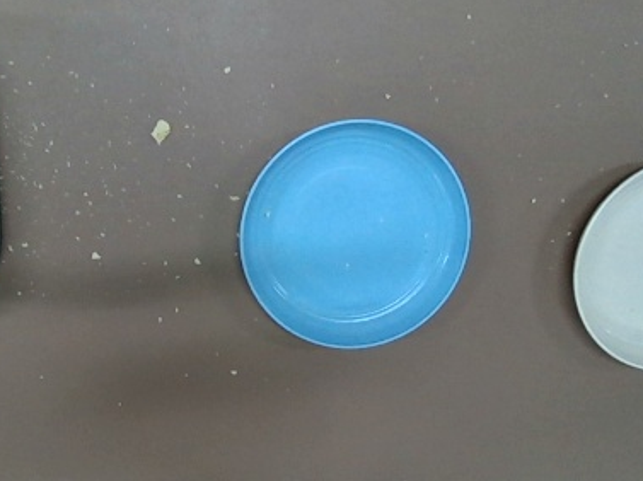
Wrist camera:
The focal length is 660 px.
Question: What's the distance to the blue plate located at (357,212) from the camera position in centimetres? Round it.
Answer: 58 centimetres

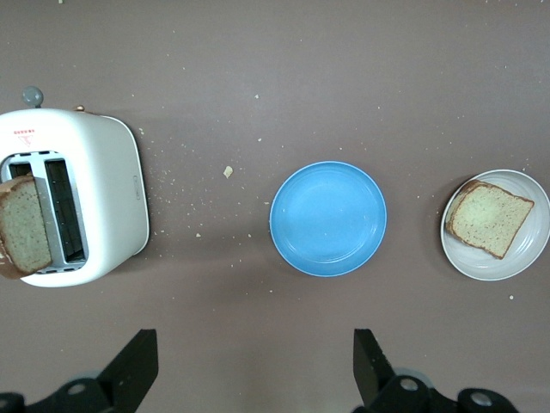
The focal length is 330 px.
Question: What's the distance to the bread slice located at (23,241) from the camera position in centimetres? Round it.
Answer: 37 centimetres

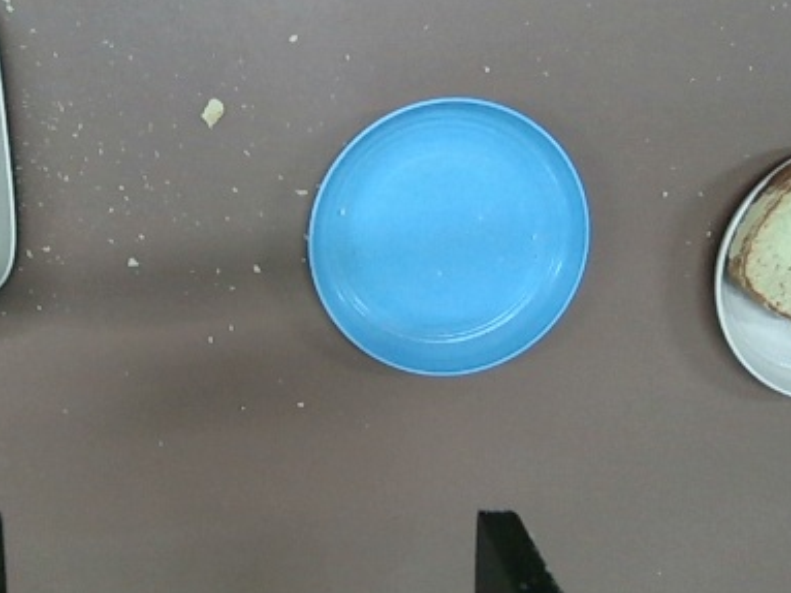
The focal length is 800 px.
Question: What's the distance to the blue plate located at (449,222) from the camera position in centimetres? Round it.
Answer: 58 centimetres

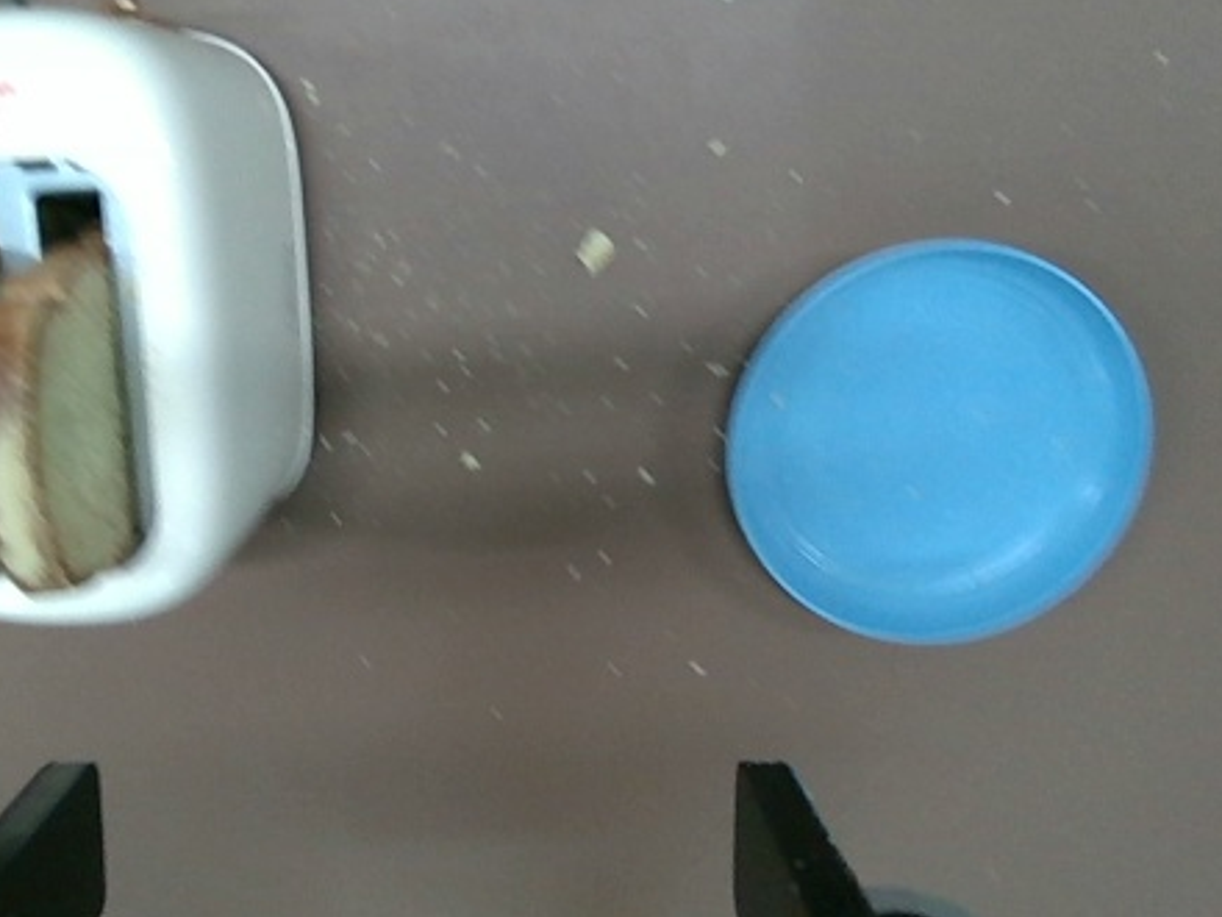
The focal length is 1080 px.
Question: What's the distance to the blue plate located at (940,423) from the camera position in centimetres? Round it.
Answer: 53 centimetres

